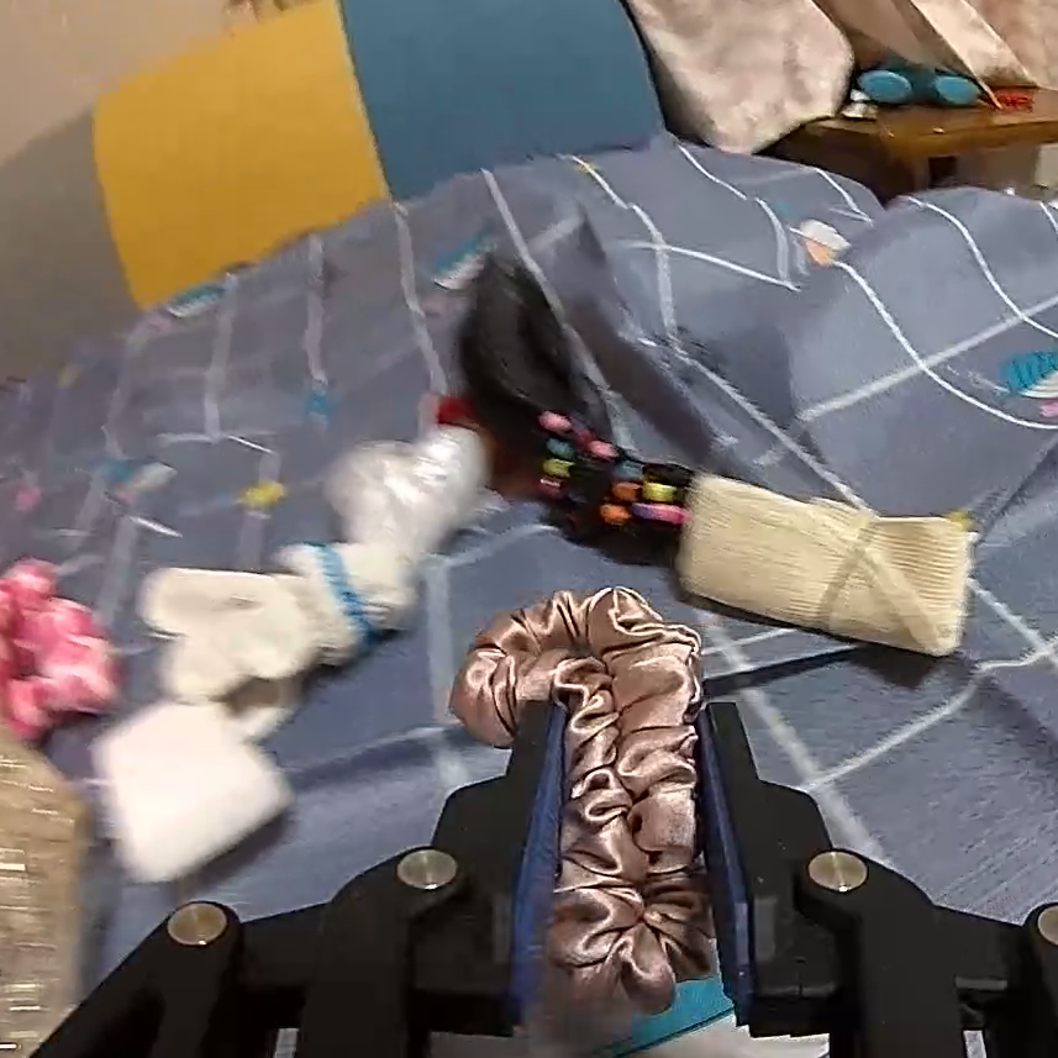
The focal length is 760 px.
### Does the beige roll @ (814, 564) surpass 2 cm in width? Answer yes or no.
yes

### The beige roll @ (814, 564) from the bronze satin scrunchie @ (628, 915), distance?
approx. 18.5 cm

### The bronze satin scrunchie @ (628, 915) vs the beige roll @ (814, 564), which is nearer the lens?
the bronze satin scrunchie

